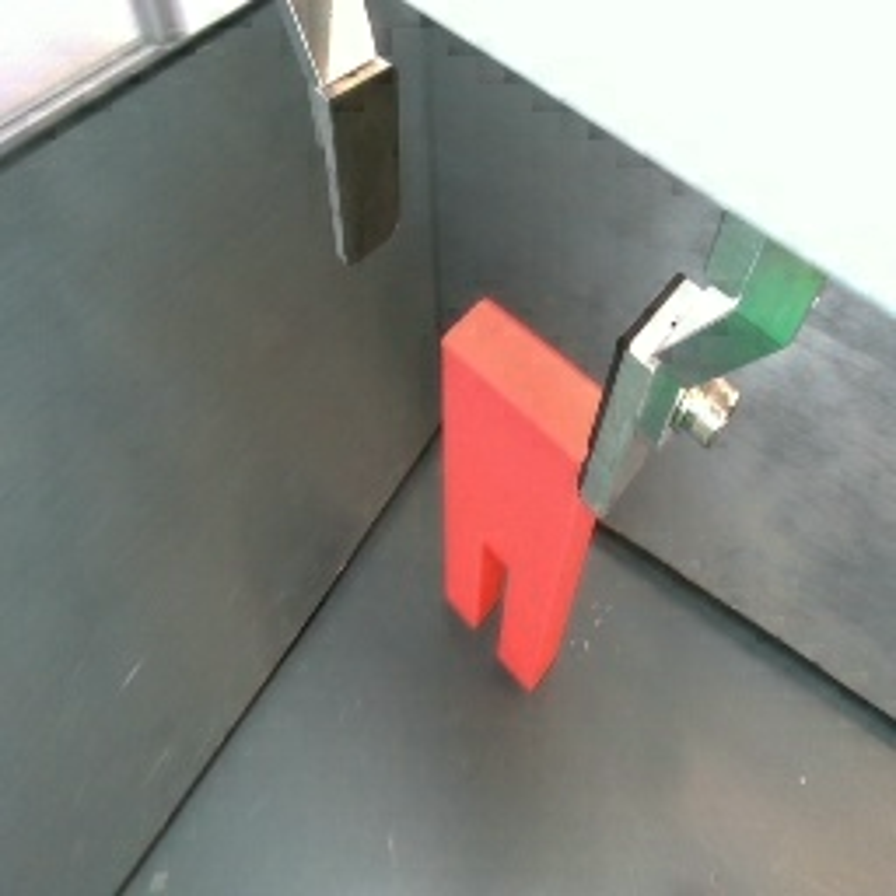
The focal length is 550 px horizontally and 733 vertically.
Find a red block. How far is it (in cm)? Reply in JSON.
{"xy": [519, 414], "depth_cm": 18.3}
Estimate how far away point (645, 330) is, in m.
0.105
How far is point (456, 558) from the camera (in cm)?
27.8
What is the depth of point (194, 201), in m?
0.273
